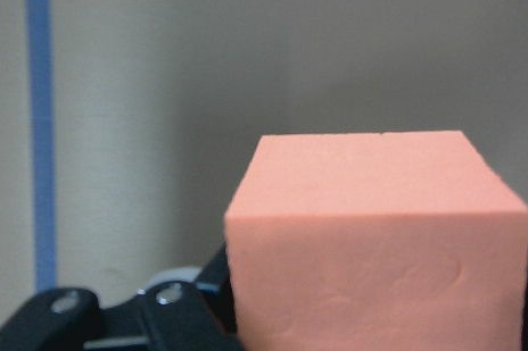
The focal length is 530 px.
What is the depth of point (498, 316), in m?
0.117
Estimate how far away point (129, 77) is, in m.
0.217
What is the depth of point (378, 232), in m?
0.114
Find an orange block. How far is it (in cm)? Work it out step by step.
Pixel: (378, 245)
Edges: (228, 255), (527, 255)
Span in pixels = 527 − 228 = 299 px
Real span ≈ 6.4 cm
Distance = focal length × real span ÷ span in pixels = 530 × 6.4 ÷ 299 = 11.3 cm
